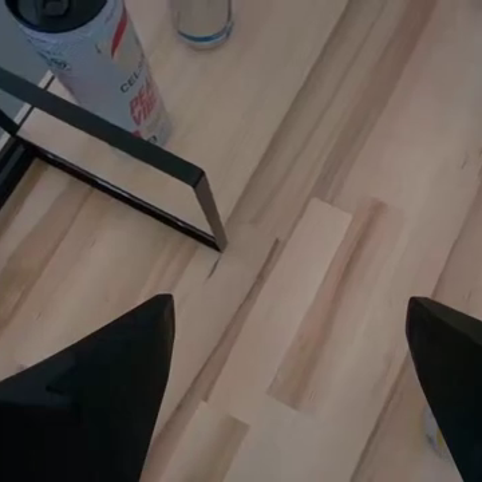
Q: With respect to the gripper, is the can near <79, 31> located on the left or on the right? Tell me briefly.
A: My answer: left.
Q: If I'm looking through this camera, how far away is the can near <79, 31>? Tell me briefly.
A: 216 mm.
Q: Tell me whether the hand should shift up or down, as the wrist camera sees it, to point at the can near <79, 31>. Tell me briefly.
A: It has to go up to point at the can near <79, 31>.
